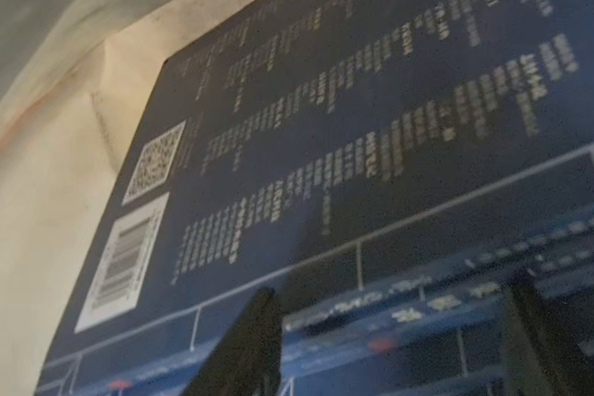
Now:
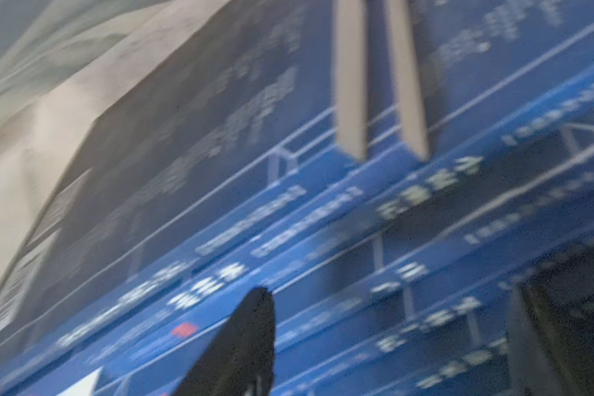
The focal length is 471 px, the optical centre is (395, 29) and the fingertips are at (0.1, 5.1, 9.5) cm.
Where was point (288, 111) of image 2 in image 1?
[587, 98]
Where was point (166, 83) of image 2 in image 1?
[282, 31]
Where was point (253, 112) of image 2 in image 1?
[508, 90]
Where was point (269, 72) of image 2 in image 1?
[510, 37]
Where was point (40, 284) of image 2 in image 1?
[171, 262]
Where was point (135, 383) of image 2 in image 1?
[307, 393]
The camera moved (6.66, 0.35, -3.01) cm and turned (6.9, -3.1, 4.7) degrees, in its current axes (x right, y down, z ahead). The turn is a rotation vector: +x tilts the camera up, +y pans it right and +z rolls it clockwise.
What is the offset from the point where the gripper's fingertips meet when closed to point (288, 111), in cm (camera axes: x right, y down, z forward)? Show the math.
In image 1: (587, 98)
Lens distortion: small
Corrected for the turn = (587, 98) rotated by (-6.9, 3.1, -4.7) degrees = (630, 142)
Parallax in x = 630 − 288 = 342 px
Pixels from centre = 630 − 395 = 235 px
Depth = (focal length × move right − pixels from centre × move ahead) ÷ parallax = (471 × 6.66 − 235 × (-3.01)) ÷ 342 = (3136.86 − (-707.35)) ÷ 342 = 3844.21 ÷ 342 = 11.2 cm
Right of the camera ≈ -2.5 cm
Down from the camera ≈ 1.8 cm
Offset = (right, down, depth) − fingertips = (-2.5, 1.8, 11.2) − (0.1, 5.1, 9.5) = (-2.6, -3.3, 1.7) cm
Is that point where the fingertips would close? no
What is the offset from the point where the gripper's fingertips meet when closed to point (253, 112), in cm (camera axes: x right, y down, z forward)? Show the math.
In image 1: (508, 90)
Lens distortion: small
Corrected for the turn = (508, 90) rotated by (-6.9, 3.1, -4.7) degrees = (545, 139)
Parallax in x = 545 − 253 = 292 px
Pixels from centre = 545 − 395 = 150 px
Depth = (focal length × move right − pixels from centre × move ahead) ÷ parallax = (471 × 6.66 − 150 × (-3.01)) ÷ 292 = (3136.86 − (-451.5)) ÷ 292 = 3588.36 ÷ 292 = 12.3 cm
Right of the camera ≈ -3.7 cm
Down from the camera ≈ 2.0 cm
Offset = (right, down, depth) − fingertips = (-3.7, 2.0, 12.3) − (0.1, 5.1, 9.5) = (-3.8, -3.1, 2.8) cm
Is that point where the fingertips would close? no
